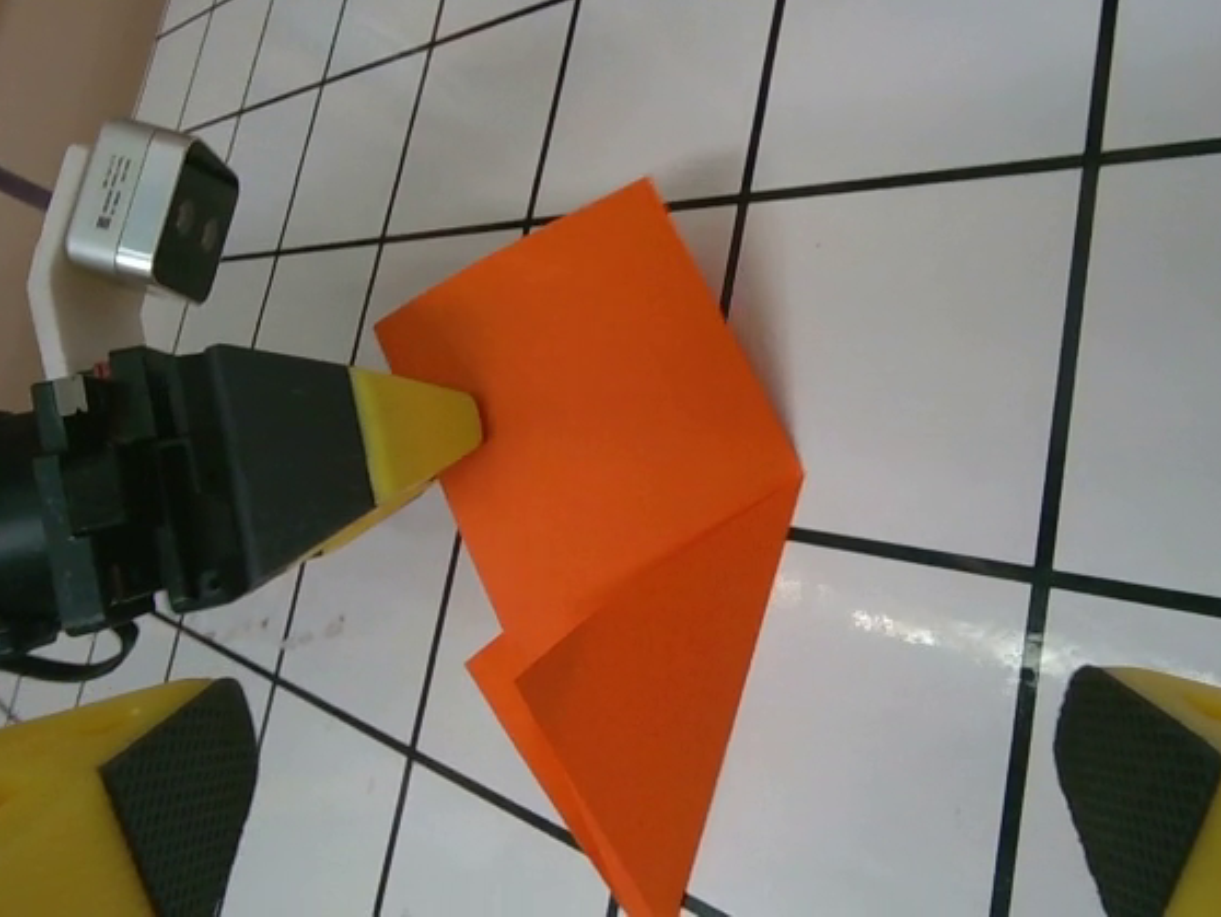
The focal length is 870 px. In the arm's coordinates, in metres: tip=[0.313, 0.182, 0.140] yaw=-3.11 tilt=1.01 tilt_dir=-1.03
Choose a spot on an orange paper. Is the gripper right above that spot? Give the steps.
Orange paper: at (624, 500)
Where the gripper would land: (1022, 721)
Offset right in the picture ≈ -0.088 m
Offset up in the picture ≈ 0.060 m
Picture right, in the arm's axes = (cos(yaw), sin(yaw)) = (cos(-3.11), sin(-3.11)) = (-1.000, -0.032)
Picture up, in the arm's axes = (-sin(yaw), cos(yaw)) = (0.032, -1.000)
Move = offset right · picture right + offset up · picture up = -0.088 · (-1.000, -0.032) + 0.060 · (0.032, -1.000) = (0.090, -0.057) m
Goal = tip + move = (0.313, 0.182) + (0.090, -0.057) = (0.403, 0.125) m
Length of the move = √(0.090² + (-0.057)²) = 0.107 m
Lined up (within 0.02 m)? 0.107 ≥ 0.02, so no
